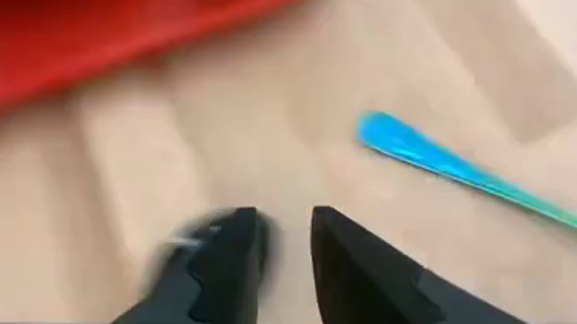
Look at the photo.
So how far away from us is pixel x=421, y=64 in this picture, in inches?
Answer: 9.9
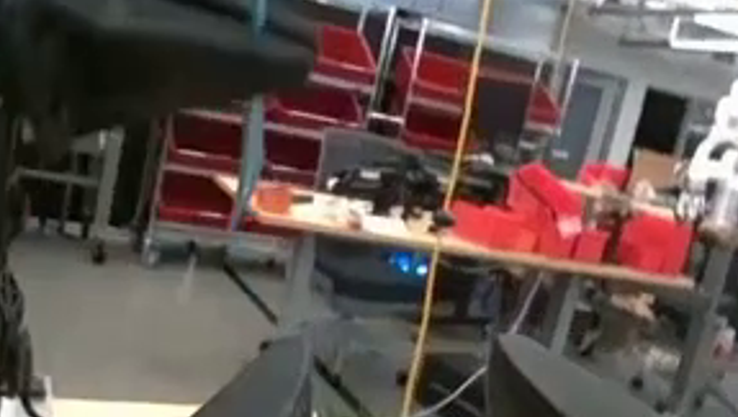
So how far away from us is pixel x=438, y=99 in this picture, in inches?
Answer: 192.3
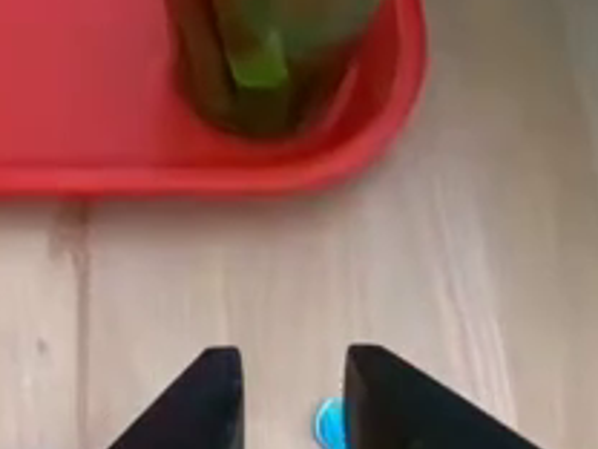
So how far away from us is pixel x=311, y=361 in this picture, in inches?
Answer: 12.1
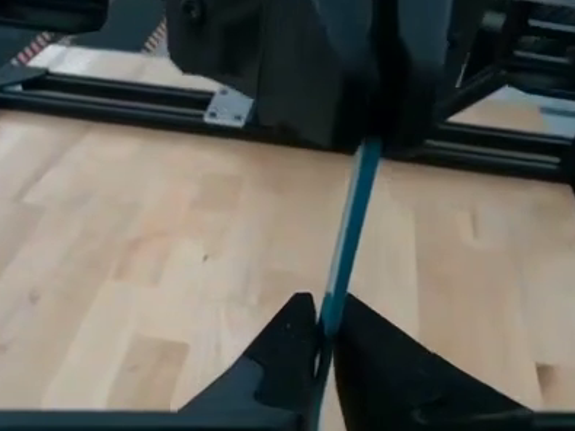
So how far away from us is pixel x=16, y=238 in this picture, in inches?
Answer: 17.7
